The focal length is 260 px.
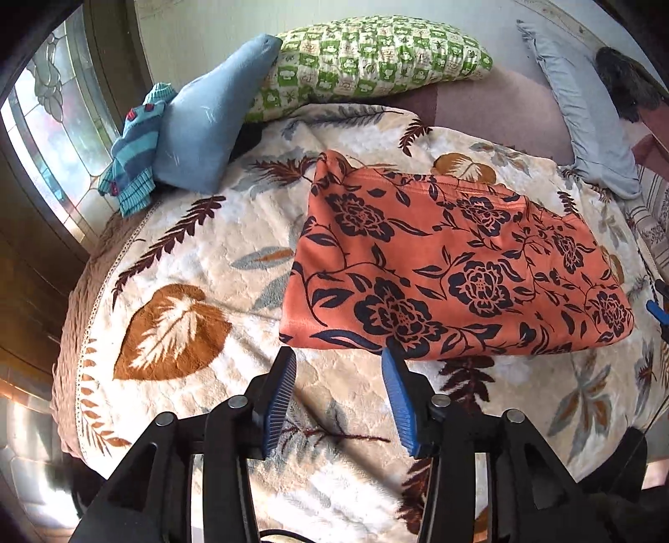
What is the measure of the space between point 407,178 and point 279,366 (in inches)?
13.26

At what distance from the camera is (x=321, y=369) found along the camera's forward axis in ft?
0.771

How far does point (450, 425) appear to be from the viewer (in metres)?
0.065

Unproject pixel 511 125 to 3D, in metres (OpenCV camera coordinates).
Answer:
(0.430, -0.395, 0.444)

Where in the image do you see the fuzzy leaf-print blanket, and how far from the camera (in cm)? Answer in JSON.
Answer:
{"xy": [201, 267], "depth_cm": 31.1}

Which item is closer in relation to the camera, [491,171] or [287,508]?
[287,508]

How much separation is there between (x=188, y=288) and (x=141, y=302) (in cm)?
8.0

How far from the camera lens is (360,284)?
220 mm

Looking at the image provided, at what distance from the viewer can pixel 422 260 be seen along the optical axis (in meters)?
0.268

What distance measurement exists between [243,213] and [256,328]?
19.4cm

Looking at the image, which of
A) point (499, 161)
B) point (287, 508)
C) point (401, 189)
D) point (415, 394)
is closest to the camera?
point (415, 394)

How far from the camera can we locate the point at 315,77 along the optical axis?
15.76 inches

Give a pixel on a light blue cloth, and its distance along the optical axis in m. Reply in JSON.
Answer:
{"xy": [209, 125], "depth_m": 0.324}

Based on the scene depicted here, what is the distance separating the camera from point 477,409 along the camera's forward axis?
0.695 ft

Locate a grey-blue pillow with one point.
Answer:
(586, 121)

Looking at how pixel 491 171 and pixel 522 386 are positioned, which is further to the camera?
pixel 491 171

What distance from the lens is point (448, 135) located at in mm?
490

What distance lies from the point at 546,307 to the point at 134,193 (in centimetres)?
62.1

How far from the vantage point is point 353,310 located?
0.201 m

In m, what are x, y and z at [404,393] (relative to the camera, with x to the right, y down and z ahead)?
(0.024, 0.038, 0.085)

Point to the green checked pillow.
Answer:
(376, 59)
